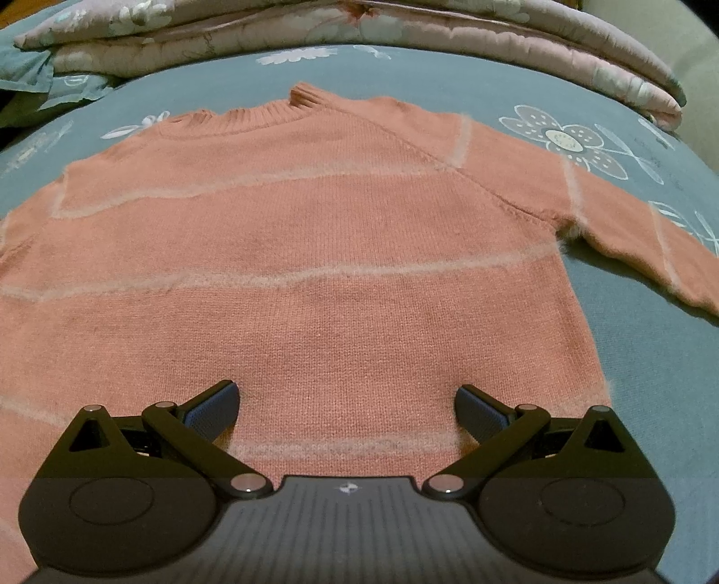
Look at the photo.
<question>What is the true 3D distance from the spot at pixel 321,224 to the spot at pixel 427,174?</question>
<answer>84 mm</answer>
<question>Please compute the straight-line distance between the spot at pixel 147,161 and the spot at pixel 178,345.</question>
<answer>200 mm</answer>
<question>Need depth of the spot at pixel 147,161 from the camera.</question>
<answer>238 mm</answer>
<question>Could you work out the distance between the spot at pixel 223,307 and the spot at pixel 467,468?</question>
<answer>135 mm</answer>
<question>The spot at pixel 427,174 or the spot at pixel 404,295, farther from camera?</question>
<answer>The spot at pixel 427,174</answer>
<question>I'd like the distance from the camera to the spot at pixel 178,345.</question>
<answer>147 mm</answer>
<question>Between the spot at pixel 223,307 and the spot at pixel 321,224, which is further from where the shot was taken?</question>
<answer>The spot at pixel 321,224</answer>
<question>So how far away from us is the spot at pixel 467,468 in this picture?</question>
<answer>61 mm</answer>
